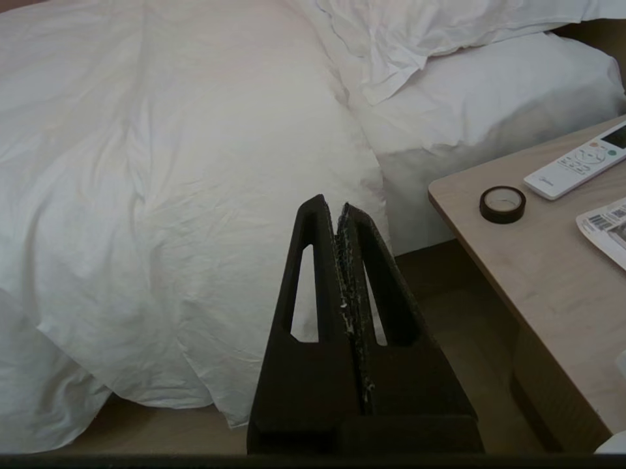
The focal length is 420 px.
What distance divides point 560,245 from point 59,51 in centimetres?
134.2

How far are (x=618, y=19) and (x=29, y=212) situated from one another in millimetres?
1026

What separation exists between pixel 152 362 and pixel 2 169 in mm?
430

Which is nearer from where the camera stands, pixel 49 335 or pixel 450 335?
pixel 49 335

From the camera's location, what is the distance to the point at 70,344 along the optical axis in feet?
2.150

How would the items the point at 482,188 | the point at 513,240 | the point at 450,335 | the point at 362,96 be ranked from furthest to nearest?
the point at 450,335, the point at 362,96, the point at 482,188, the point at 513,240

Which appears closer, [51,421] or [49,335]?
[49,335]

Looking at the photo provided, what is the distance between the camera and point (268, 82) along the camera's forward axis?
62.9cm

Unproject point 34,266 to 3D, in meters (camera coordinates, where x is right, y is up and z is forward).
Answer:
(-0.412, -0.048, 0.618)

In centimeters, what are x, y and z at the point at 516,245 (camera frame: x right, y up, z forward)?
(25.2, -1.3, 52.6)

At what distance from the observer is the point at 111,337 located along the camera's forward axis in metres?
0.655

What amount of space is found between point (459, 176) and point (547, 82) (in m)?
0.205

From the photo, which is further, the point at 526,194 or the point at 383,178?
the point at 383,178

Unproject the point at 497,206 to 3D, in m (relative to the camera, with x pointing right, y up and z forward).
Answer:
(0.245, 0.038, 0.562)

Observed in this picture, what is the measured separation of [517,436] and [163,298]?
2.445 ft

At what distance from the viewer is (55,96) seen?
0.953 meters

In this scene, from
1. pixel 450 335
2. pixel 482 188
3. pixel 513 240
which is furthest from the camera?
pixel 450 335

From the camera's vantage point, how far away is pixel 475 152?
2.143 feet

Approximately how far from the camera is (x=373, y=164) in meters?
0.594

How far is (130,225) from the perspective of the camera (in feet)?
2.012

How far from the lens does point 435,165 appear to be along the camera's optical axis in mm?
655

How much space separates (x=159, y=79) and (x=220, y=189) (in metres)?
0.286

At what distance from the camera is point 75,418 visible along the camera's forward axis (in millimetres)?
766
